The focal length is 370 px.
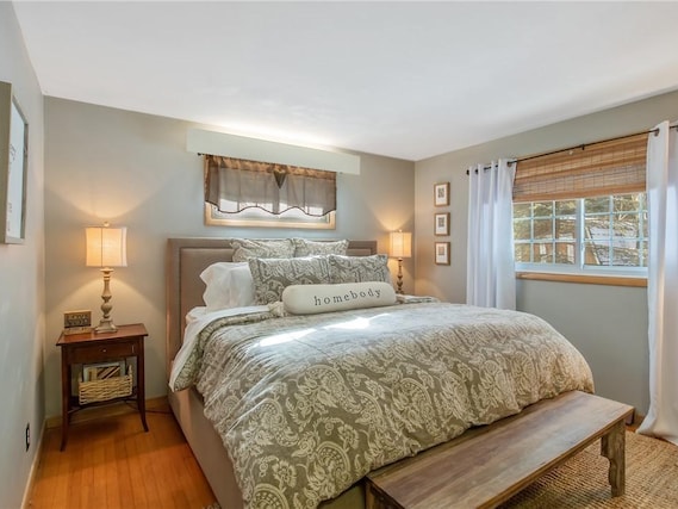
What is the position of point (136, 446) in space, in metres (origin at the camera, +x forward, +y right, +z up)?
(2.39, -1.27, -1.20)

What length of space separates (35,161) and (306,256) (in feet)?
5.85

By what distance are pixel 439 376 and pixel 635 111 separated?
8.13ft

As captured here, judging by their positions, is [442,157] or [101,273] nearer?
[101,273]

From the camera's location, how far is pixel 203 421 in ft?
6.27

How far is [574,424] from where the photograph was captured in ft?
5.38

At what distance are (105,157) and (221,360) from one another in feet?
6.34

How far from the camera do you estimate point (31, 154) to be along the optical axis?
207 centimetres

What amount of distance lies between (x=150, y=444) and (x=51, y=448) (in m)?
0.57

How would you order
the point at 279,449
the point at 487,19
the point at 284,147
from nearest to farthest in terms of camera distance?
1. the point at 279,449
2. the point at 487,19
3. the point at 284,147

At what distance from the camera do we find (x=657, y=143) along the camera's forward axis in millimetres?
2385

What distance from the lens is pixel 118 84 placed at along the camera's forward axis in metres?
2.41

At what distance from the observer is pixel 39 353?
2427 mm

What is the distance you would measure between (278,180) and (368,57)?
5.41 ft

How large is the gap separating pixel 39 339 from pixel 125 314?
0.52 meters

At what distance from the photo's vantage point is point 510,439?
1519 mm

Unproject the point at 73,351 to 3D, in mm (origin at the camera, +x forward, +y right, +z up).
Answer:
(2359, -1630, -594)

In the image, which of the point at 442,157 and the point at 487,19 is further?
the point at 442,157

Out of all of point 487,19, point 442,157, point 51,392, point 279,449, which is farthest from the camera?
point 442,157

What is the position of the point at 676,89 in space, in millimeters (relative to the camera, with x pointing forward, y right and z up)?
(2336, 2214, 1079)

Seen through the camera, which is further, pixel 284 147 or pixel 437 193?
pixel 437 193

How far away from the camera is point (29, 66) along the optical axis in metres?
2.08

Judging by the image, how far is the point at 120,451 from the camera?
2.33 m
